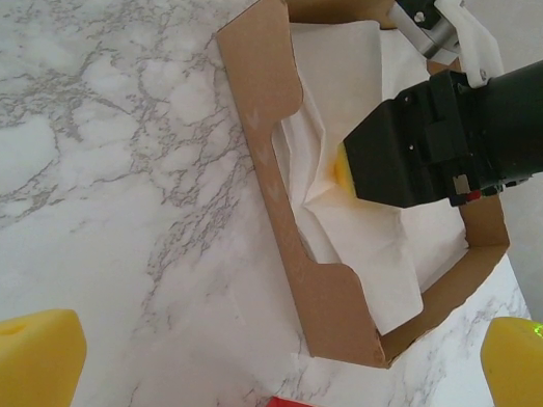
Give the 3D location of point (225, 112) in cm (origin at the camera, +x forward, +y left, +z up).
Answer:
(23.8, 2.6, 5.3)

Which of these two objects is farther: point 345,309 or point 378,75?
point 378,75

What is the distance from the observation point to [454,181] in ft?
0.674

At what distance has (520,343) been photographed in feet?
0.259

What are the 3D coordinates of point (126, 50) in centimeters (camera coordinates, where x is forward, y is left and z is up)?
(20.3, 7.2, 7.6)

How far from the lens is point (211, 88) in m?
0.233

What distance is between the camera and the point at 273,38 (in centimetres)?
20.9

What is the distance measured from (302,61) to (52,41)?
138 mm

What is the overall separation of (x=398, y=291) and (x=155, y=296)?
15.2 cm

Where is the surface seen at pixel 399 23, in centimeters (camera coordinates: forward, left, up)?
(23.3, -7.4, 10.4)

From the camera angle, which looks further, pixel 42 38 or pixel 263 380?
pixel 263 380

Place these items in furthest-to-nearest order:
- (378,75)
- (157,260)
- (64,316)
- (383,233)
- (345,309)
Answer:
(378,75) → (383,233) → (345,309) → (157,260) → (64,316)

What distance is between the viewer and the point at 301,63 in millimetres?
253

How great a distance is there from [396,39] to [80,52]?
24.7cm

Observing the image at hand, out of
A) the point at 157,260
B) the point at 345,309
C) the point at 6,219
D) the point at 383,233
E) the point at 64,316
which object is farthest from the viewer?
the point at 383,233

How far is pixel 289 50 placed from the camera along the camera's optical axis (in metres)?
0.203

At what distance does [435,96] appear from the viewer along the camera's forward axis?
0.199m

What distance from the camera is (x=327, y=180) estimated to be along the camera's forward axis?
9.89 inches

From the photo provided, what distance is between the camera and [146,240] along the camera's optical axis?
19.5 cm

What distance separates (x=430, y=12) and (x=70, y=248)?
218 millimetres

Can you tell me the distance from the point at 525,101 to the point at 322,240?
0.125 metres

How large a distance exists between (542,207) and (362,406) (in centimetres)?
38.0
